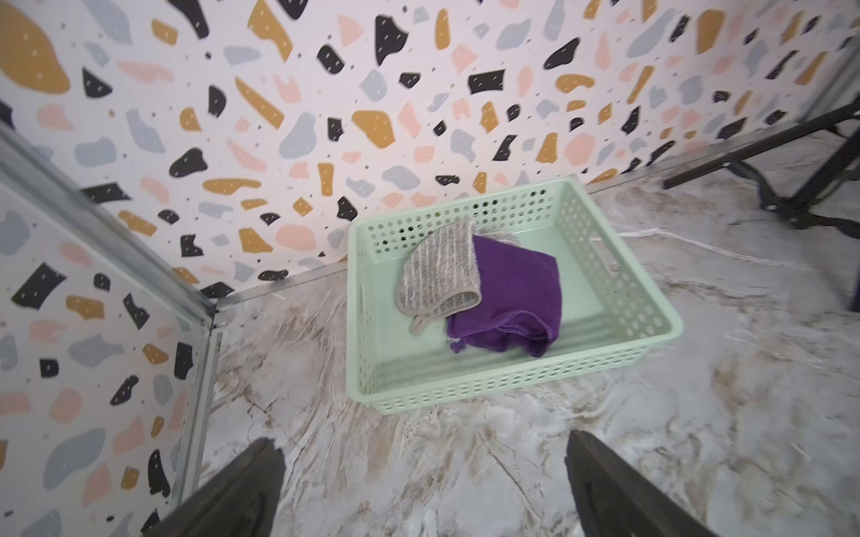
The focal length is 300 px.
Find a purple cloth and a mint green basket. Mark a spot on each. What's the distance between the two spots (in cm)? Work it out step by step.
Purple cloth: pixel (515, 317), depth ≈ 37.1 cm
Mint green basket: pixel (407, 372), depth ≈ 38.2 cm
Offset in the image plane ≈ 14.8 cm
Depth offset = 38.2 − 37.1 = 1.1 cm
Total distance = √(offset in the image plane² + depth offset²) = √(14.8² + 1.1²) = 14.8 cm
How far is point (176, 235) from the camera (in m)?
0.418
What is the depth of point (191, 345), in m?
0.480
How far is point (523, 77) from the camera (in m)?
0.405
